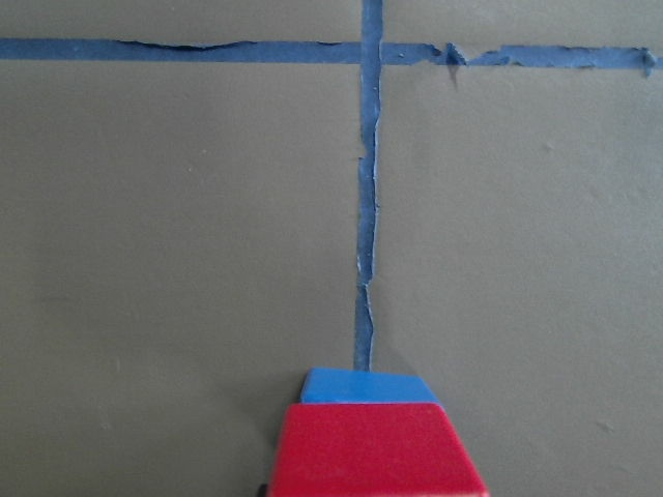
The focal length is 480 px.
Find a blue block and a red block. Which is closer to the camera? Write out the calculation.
Blue block: pixel (318, 390), depth ≈ 17.8 cm
Red block: pixel (339, 449), depth ≈ 12.9 cm
Comparison: 12.9 < 17.8
Closer: red block
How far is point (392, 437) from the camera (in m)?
0.135
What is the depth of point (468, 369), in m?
0.215
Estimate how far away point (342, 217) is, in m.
0.217
